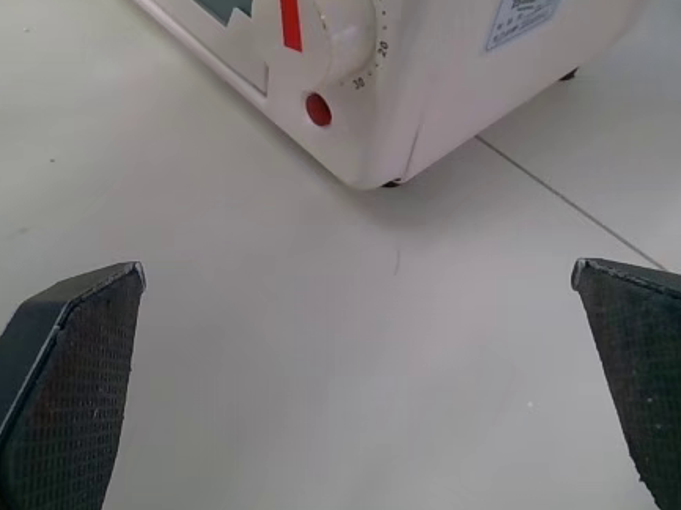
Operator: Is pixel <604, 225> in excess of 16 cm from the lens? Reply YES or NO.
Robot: YES.
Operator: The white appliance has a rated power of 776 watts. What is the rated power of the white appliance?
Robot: 776 watts
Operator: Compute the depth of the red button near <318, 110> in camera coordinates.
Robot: Estimated at 22.3 cm.
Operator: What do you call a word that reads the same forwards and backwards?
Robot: A palindrome
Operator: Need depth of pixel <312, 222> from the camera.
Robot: Estimated at 24.8 cm.
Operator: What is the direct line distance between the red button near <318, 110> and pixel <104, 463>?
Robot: Around 16.7 cm, point to point.
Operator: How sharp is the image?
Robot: Somewhat soft and grainy
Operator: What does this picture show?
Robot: Two dark, textured gripper fingers are open above a pale surface, with the corner of a white appliance with a dial at the top.
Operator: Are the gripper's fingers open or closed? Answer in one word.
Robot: Open
